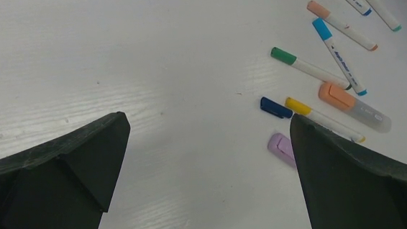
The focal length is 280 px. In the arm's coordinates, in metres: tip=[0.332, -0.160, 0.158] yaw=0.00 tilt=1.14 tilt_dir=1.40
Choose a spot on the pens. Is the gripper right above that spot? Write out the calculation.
Pens: pixel (274, 107)
Where the gripper would land: (163, 133)
Gap right in the picture ≈ 0.125 m
Gap up in the picture ≈ 0.034 m
Picture right, in the arm's axes = (cos(yaw), sin(yaw)) = (cos(0.00), sin(0.00)) = (1.000, 0.000)
Picture up, in the arm's axes = (-sin(yaw), cos(yaw)) = (0.000, 1.000)
Move = gap right * picture right + gap up * picture up = 0.125 * (1.000, 0.000) + 0.034 * (0.000, 1.000) = (0.125, 0.034) m
Target = tip + move = (0.332, -0.160) + (0.125, 0.034) = (0.457, -0.126) m
Distance to move = sqrt(0.125^2 + 0.034^2) = 0.130 m
Lined up (within 0.02 m)? 0.130 >= 0.02, so no
